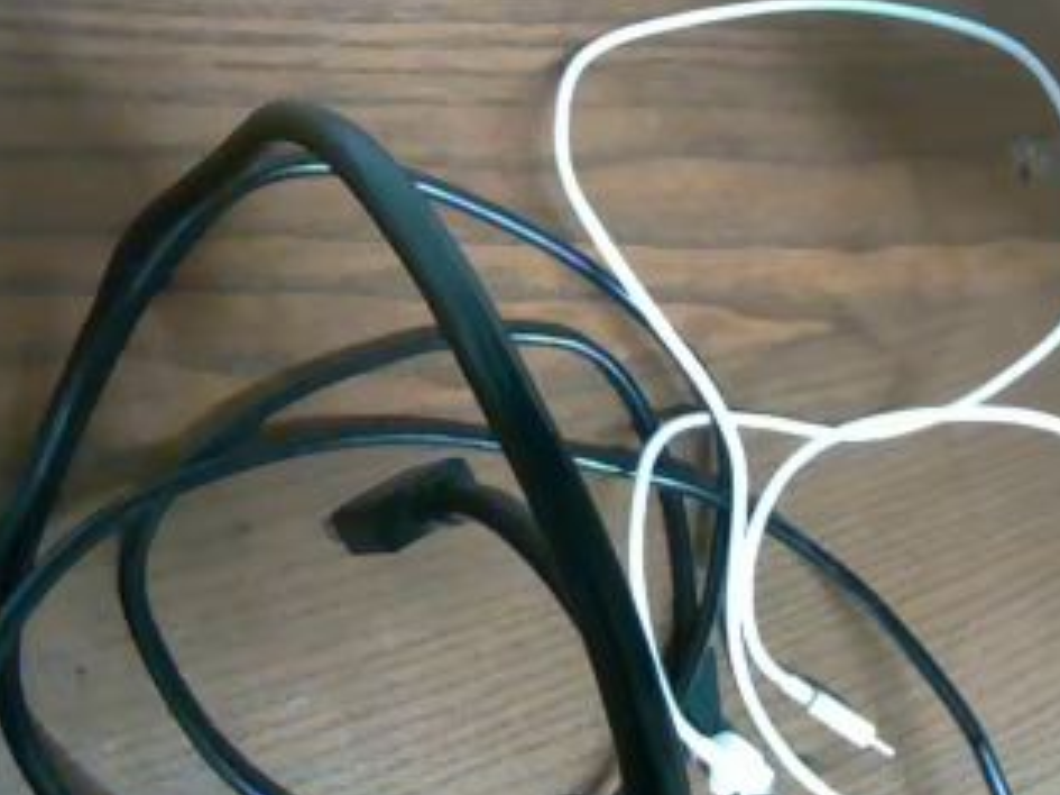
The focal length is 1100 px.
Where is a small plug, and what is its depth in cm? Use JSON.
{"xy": [388, 517], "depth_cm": 22.9}
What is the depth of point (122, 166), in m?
0.215
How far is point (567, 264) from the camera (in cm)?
26.2
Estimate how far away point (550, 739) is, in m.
0.238
